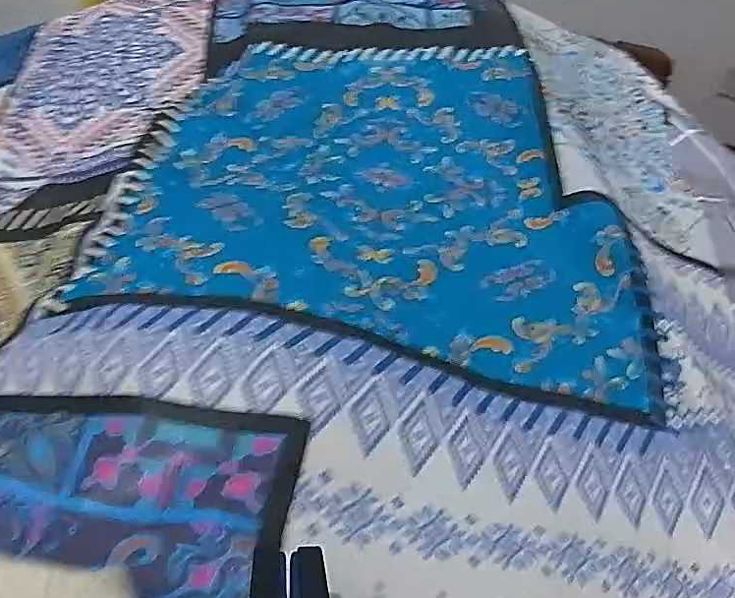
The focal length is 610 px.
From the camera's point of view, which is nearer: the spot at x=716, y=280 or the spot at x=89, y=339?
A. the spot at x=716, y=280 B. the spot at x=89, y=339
B
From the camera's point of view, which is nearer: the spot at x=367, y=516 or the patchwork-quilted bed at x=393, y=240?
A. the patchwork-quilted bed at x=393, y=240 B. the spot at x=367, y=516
B
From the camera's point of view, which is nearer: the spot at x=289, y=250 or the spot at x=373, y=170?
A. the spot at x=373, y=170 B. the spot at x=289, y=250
B
